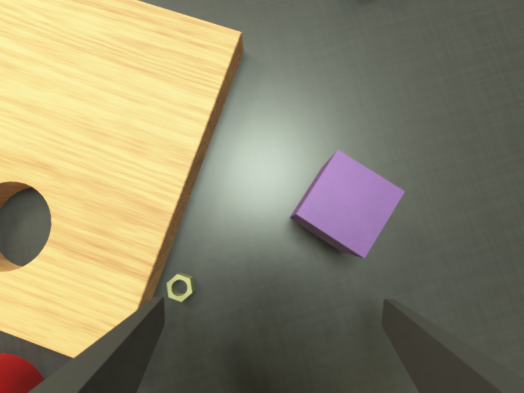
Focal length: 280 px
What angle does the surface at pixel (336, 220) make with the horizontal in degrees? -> 0 deg
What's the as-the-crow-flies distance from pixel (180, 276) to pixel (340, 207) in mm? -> 92 mm
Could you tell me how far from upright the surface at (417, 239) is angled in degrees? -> 90 deg
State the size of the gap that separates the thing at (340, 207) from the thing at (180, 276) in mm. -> 64 mm
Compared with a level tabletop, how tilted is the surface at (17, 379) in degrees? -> 82 deg
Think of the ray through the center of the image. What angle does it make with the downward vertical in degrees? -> 7 deg
